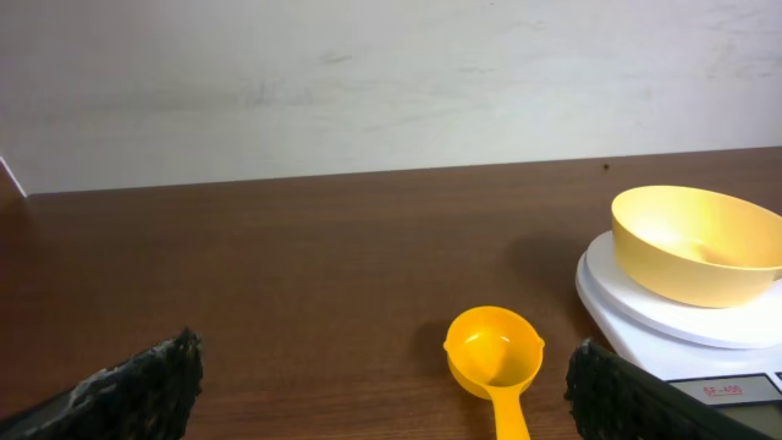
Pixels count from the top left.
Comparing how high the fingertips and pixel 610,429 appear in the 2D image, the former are higher.
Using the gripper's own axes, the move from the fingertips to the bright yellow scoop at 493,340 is 75 millimetres right, 136 millimetres down and 154 millimetres forward.
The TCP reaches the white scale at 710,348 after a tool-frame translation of 219 millimetres right, 125 millimetres down and 133 millimetres forward.
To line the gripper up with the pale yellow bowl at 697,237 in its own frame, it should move 265 millimetres right and 91 millimetres down.
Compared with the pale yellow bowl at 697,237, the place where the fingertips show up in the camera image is lower.
